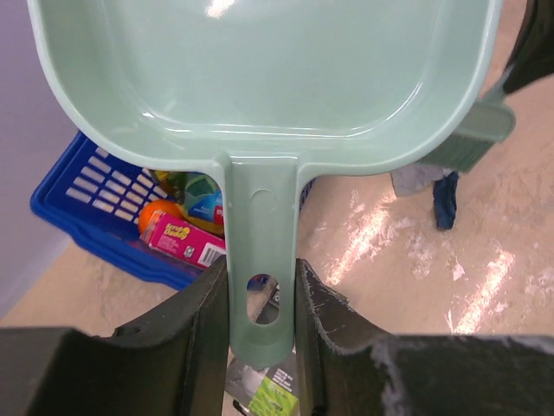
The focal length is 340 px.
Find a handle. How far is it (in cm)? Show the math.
Position in the image: (260, 188)
Endpoints: (228, 261), (294, 261)
Apparent span = 294 - 228 = 66 px
Actual span: about 2.5 cm
Depth = focal length * actual span / apparent span = 340 * 2.5 / 66 = 12.9 cm
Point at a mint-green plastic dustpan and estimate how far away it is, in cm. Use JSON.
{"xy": [266, 95], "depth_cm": 13.1}
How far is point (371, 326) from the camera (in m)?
0.08
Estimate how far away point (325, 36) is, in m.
0.12
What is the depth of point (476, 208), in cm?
51.6
